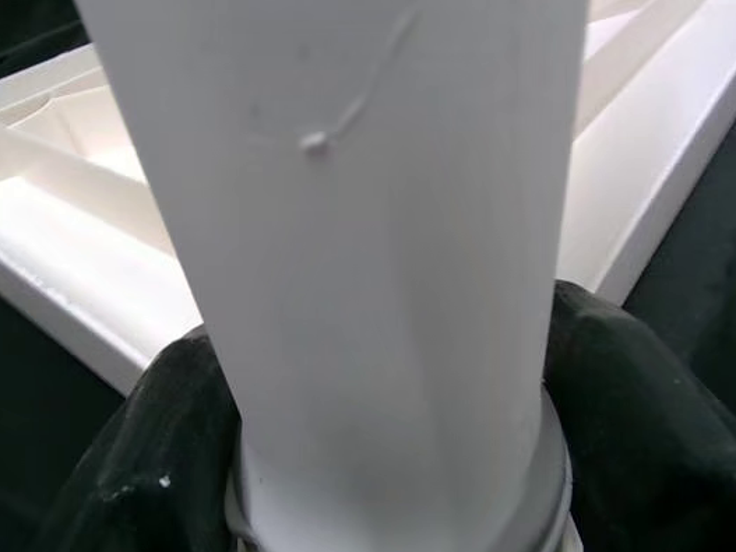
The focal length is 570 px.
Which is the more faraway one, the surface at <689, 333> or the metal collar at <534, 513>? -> The surface at <689, 333>
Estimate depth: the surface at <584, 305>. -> 0.074 m
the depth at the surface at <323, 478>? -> 0.061 m
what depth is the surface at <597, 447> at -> 0.062 m
